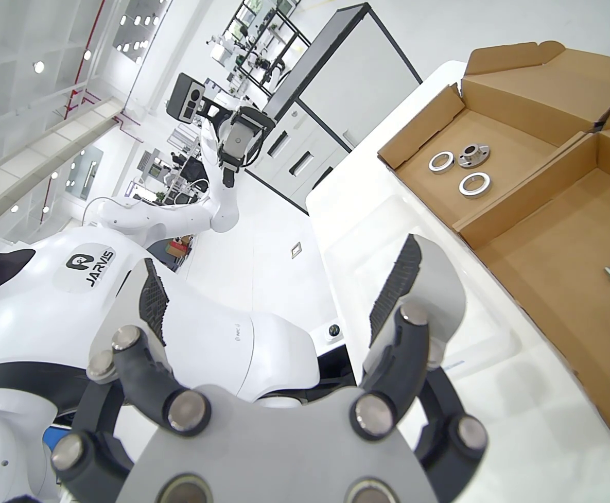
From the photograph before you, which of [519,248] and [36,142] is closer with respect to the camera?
[519,248]

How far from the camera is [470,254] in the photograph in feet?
1.395

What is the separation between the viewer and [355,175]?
793 mm

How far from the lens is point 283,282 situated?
7.637ft

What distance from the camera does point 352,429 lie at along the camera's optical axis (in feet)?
0.183

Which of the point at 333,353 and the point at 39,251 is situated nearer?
the point at 39,251

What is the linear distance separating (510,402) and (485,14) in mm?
2591

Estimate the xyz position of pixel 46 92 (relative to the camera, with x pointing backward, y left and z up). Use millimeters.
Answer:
(-3635, 4629, 2858)

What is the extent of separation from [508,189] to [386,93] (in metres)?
0.780

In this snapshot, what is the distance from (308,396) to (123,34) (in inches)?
261.58

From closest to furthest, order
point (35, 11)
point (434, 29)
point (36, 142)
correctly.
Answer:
point (434, 29)
point (35, 11)
point (36, 142)

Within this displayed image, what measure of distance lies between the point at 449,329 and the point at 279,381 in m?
0.490

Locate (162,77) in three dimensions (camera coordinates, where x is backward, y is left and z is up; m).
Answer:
(-4.497, 2.880, 3.499)

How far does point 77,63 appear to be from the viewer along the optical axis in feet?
12.891

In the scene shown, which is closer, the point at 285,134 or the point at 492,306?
the point at 492,306

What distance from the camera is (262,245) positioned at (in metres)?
3.038

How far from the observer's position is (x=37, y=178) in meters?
3.566

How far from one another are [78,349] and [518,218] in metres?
0.649

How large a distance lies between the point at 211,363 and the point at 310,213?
61.3 cm

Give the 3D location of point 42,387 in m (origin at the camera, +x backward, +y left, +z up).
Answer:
(-0.271, 0.336, -0.177)

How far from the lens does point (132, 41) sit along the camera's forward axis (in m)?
4.122

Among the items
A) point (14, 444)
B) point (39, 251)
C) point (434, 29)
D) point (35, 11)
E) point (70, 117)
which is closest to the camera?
point (14, 444)

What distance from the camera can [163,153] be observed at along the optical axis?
17.762 ft
